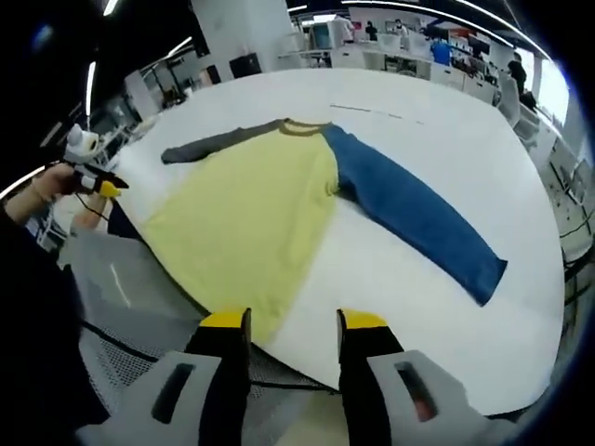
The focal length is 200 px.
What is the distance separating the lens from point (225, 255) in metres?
0.273

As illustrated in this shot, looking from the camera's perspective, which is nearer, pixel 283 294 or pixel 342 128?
pixel 283 294

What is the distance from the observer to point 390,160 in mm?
316

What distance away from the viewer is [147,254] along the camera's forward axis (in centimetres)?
31.4

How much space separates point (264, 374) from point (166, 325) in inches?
6.48

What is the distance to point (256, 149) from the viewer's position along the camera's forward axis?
1.374 feet

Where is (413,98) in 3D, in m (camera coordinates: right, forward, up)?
(0.404, 0.477, 0.425)

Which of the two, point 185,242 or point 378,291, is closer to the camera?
point 378,291

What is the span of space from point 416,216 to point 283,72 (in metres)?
1.170

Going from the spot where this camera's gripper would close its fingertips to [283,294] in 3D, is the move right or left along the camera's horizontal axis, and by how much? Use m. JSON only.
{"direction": "left", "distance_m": 0.024}

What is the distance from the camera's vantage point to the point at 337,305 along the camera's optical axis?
0.204m

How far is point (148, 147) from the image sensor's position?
732 mm

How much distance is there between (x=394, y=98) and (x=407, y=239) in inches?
21.21

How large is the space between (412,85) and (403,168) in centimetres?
63.2

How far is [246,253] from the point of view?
0.267 meters

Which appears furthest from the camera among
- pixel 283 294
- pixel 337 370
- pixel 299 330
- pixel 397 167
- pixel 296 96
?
pixel 296 96

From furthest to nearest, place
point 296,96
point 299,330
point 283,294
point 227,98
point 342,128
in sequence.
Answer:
point 227,98 > point 296,96 > point 342,128 > point 283,294 > point 299,330

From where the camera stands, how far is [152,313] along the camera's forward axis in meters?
0.229

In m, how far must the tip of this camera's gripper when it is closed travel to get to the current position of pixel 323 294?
0.093

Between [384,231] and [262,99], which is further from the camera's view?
[262,99]

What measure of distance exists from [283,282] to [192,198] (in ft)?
0.895

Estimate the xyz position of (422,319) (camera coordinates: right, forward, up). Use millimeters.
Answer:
(143, 167, -106)

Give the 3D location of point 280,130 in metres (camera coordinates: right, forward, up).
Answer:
(-0.034, 0.446, 0.230)

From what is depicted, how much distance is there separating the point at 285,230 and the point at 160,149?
72.7 cm

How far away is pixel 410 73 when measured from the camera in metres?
2.727

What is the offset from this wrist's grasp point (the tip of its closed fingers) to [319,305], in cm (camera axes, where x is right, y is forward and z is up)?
(1.7, 8.0, -3.6)

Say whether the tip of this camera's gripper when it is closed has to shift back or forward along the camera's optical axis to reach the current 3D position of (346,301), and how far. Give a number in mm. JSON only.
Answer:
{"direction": "forward", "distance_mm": 76}
